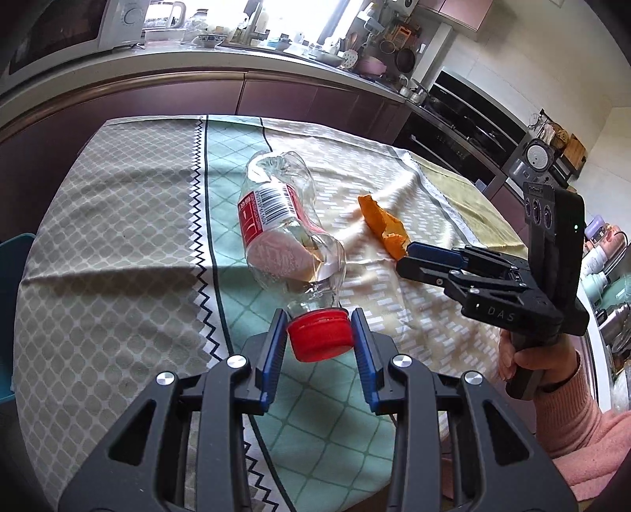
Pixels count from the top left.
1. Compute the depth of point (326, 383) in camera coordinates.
That's 13.1 cm.
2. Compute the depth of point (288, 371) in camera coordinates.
That's 12.7 cm.
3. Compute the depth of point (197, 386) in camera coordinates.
That's 6.6 cm.
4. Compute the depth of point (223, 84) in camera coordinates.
That's 46.8 cm.
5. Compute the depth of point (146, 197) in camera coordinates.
That's 16.4 cm.
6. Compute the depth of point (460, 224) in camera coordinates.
That's 37.8 cm.
